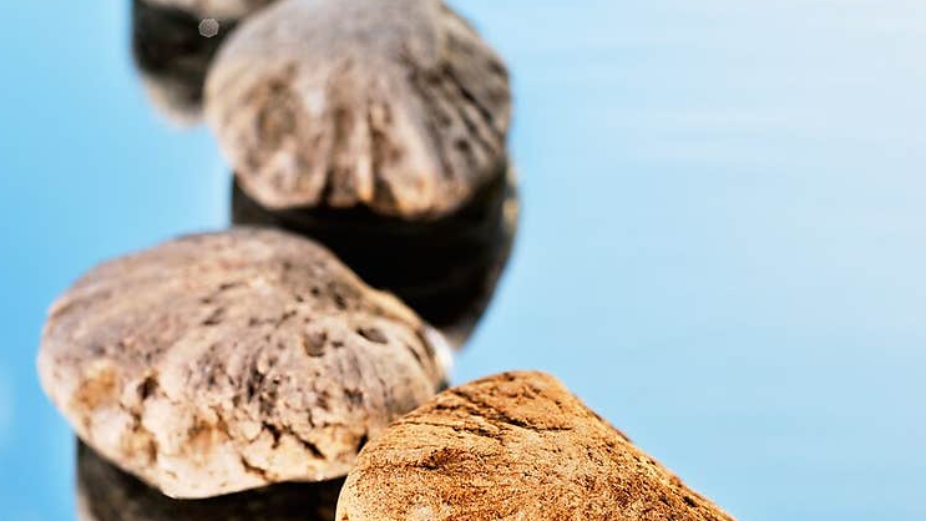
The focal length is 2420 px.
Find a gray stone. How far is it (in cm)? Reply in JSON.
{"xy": [234, 360], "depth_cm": 36.1}
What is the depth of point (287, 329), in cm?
36.6
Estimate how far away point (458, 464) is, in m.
0.326
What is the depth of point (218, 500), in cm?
37.3
